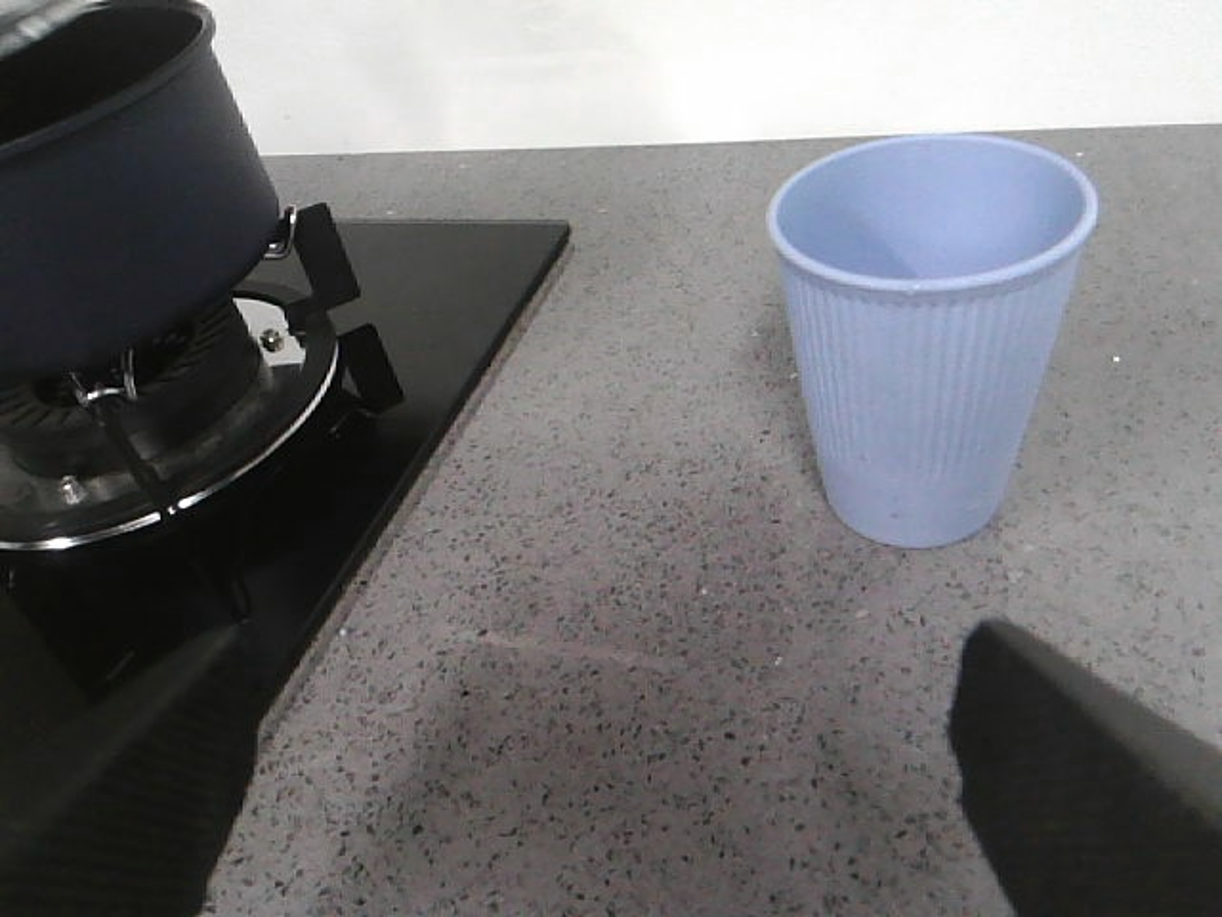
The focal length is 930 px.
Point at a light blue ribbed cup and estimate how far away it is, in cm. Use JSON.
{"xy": [930, 249], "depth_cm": 29.0}
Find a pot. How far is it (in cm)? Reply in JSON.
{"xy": [138, 195], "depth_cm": 32.7}
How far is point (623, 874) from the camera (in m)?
0.239
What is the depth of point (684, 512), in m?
0.331
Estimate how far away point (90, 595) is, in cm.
34.2
